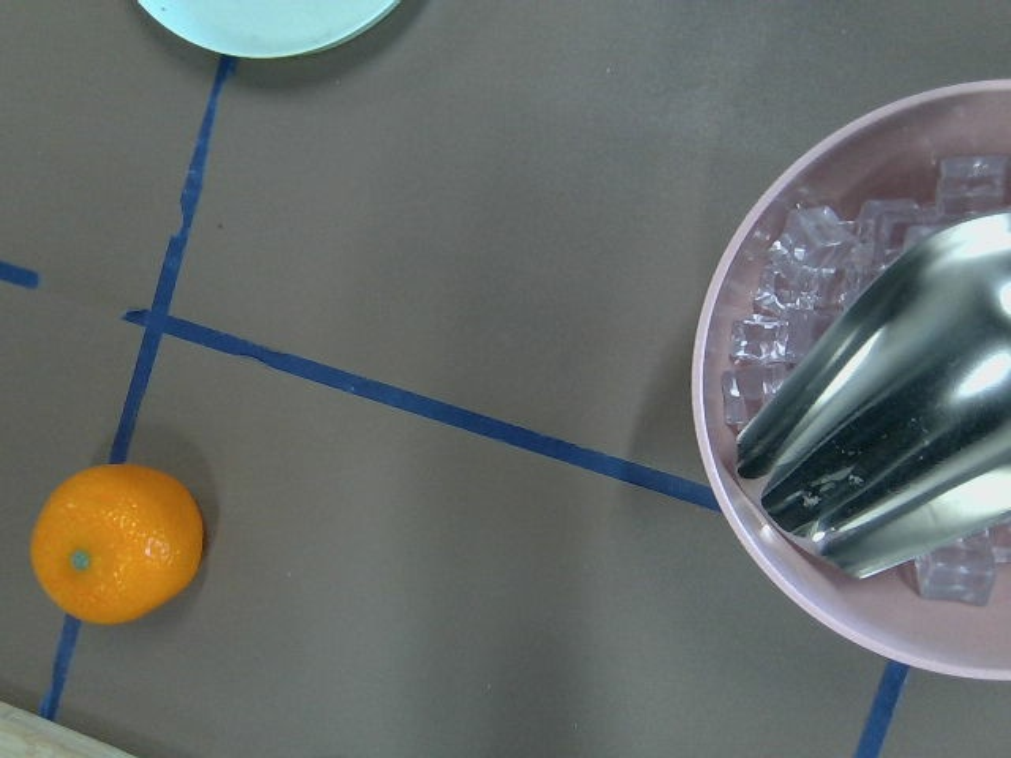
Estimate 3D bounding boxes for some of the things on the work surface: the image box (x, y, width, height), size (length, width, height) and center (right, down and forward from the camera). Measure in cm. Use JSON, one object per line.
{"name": "orange tangerine", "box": [30, 464, 174, 160], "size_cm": [7.3, 6.8, 4.9], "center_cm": [-18.7, 8.0, 36.6]}

